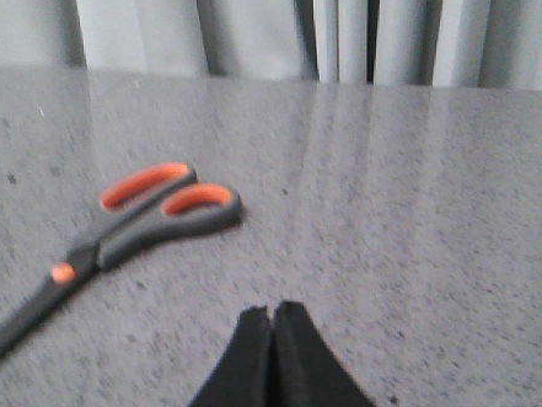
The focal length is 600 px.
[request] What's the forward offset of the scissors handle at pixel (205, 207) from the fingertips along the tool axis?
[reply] Still 233 mm.
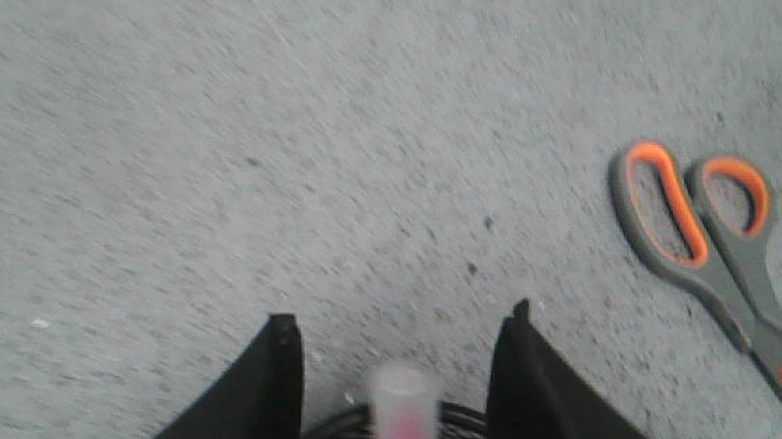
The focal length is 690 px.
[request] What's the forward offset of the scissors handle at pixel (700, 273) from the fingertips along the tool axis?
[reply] Still 168 mm.
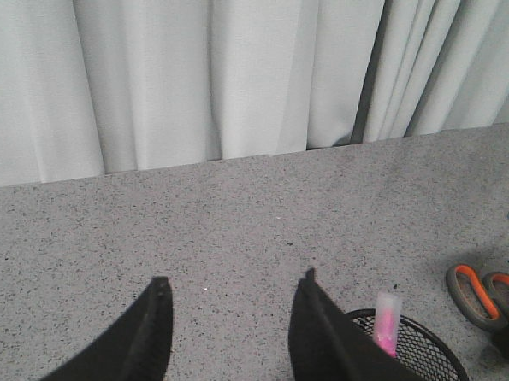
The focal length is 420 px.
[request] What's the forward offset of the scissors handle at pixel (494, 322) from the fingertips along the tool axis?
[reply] Still 224 mm.
